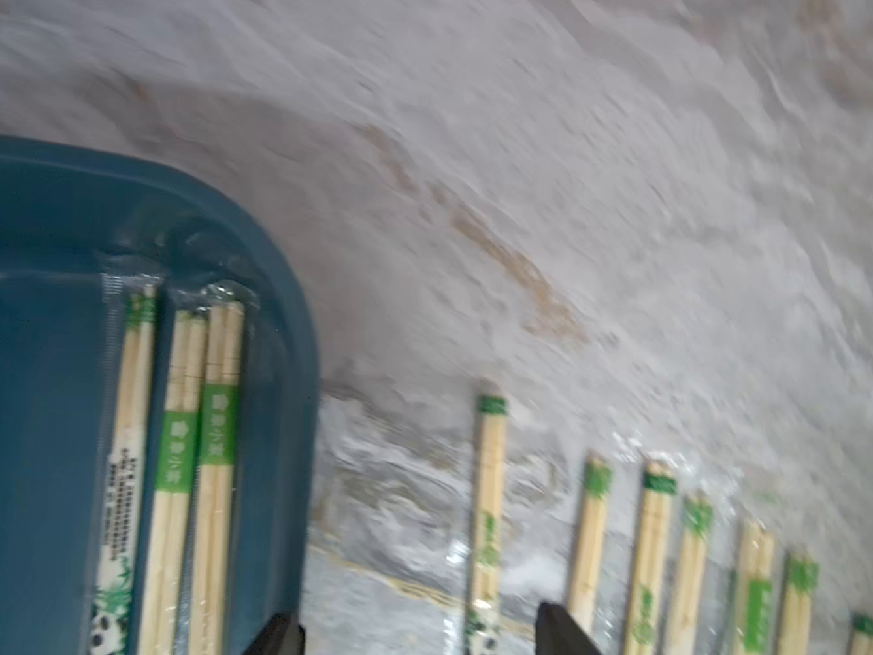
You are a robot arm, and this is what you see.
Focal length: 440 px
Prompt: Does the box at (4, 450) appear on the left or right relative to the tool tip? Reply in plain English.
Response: Aligning the TCP with the box at (4, 450) requires a shift to the left.

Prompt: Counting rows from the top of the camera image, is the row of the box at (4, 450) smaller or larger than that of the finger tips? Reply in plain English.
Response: The row number is smaller for the box at (4, 450).

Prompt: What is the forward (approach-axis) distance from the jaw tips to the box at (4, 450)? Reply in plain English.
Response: Depth-wise, along the approach, the box at (4, 450) lies in front of the fingers by 6cm.

